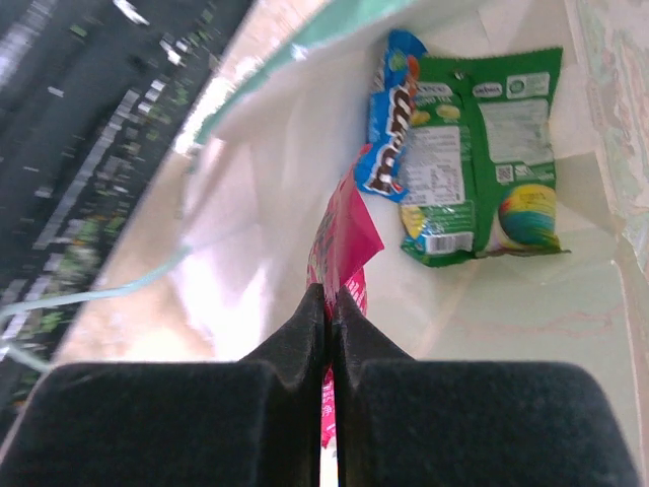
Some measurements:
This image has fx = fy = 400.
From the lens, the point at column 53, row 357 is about 8 inches away.
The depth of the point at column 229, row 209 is 10 inches.
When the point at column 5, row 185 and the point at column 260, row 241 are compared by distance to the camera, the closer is the point at column 5, row 185.
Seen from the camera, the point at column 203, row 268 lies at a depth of 10 inches.
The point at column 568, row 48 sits 10 inches from the camera.
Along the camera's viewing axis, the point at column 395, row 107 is 10 inches out.
